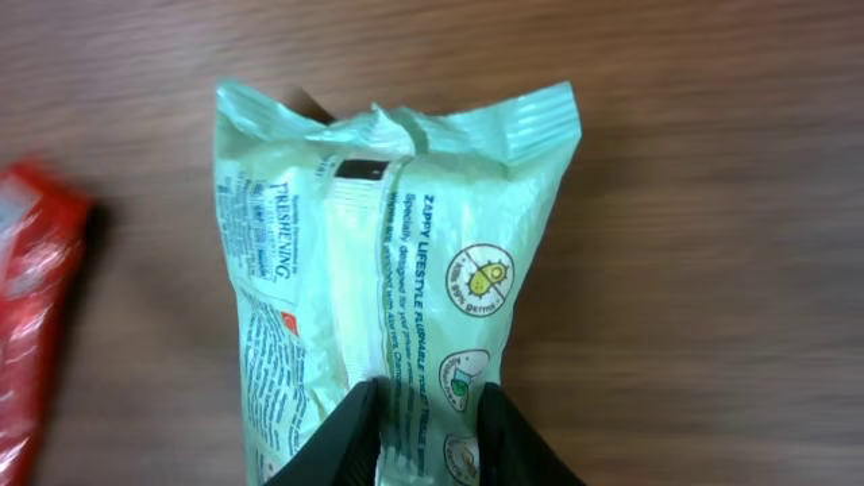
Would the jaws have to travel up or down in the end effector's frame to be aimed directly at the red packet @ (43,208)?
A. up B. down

A

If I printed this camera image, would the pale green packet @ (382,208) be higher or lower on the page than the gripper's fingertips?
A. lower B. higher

B

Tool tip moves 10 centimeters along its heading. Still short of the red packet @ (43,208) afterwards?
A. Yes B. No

B

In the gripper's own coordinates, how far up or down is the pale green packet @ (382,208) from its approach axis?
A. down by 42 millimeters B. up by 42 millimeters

B

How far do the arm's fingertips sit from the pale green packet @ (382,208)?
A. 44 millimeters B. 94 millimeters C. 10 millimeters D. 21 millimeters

A

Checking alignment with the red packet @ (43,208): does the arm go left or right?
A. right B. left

B

